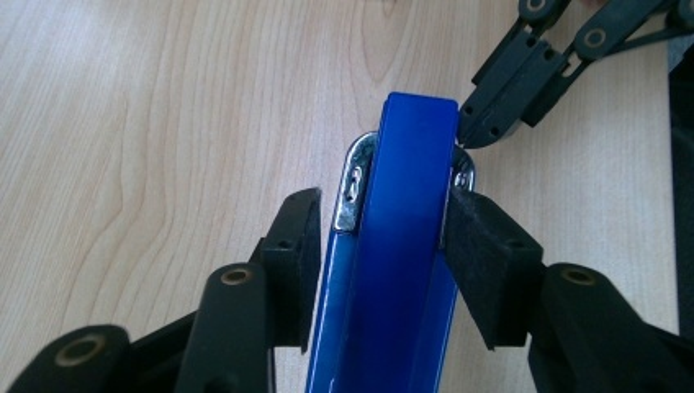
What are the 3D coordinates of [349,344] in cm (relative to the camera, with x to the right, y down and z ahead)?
(0.1, 4.2, 10.0)

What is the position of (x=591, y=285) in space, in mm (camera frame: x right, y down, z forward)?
(44, 16, 64)

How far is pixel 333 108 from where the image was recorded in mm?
176

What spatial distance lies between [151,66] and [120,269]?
109mm

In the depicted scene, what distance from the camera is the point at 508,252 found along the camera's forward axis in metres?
0.07

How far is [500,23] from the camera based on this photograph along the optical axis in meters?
0.18

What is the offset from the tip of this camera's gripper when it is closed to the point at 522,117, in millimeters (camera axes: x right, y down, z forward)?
(48, -34, 3)

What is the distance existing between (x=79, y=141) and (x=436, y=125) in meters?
0.19

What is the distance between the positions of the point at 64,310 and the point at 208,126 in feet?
0.36

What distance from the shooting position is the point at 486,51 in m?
0.17

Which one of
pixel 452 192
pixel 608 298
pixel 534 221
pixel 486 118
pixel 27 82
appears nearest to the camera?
pixel 608 298

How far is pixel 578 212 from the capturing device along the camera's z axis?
15.3cm

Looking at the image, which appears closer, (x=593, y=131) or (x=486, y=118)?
(x=486, y=118)

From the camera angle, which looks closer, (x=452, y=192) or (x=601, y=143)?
(x=452, y=192)

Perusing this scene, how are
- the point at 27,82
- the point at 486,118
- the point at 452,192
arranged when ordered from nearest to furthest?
the point at 452,192, the point at 486,118, the point at 27,82

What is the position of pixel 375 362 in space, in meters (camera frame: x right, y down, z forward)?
(0.008, 0.046, 0.098)

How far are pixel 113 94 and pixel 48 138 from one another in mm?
42

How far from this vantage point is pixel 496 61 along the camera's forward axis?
0.12m

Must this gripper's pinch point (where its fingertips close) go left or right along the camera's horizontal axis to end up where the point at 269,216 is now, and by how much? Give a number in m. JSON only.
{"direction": "left", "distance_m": 0.046}

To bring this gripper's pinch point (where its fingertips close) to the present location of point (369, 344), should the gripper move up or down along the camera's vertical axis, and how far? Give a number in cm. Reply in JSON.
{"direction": "down", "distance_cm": 3.5}

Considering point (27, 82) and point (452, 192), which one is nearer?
point (452, 192)

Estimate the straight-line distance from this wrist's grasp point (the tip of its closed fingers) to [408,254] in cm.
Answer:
1.7

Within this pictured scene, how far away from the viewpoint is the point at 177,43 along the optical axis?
0.638 feet

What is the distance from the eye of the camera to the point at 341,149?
0.17 meters

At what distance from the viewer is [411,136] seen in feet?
0.30

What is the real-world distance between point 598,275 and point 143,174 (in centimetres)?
19.0

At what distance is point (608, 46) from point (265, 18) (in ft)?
0.52
